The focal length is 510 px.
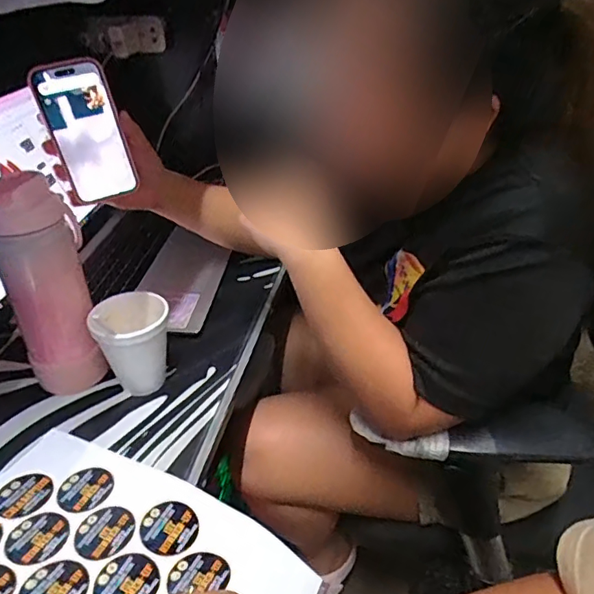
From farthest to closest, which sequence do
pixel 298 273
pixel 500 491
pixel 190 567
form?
pixel 500 491, pixel 298 273, pixel 190 567

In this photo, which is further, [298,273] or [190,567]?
[298,273]

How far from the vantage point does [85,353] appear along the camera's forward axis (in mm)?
519

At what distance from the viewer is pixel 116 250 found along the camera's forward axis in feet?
2.284

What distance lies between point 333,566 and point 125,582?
0.605 m

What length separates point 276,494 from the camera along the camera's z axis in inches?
25.49

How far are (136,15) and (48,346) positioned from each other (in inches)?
23.81

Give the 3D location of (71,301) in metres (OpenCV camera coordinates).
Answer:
(-0.222, 0.004, 0.498)

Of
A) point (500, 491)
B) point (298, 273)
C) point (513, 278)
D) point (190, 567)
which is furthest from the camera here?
point (500, 491)

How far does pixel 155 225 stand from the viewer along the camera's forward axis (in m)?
0.703

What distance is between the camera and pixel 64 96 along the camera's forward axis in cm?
51.7

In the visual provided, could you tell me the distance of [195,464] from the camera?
0.473m

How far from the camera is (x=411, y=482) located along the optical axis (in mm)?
654

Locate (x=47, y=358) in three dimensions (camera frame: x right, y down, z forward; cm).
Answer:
(-25.1, 6.2, 50.9)

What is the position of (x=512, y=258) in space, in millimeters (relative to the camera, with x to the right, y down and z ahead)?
(181, -32, 426)

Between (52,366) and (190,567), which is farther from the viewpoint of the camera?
(52,366)

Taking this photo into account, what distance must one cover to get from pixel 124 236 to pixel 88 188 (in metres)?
0.134

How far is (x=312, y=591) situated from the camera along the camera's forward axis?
1.319ft

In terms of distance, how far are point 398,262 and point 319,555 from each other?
23.30 inches

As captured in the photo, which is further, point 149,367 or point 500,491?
point 500,491

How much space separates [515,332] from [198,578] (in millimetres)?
353

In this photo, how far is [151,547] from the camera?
398 millimetres

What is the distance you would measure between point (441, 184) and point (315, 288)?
168 mm
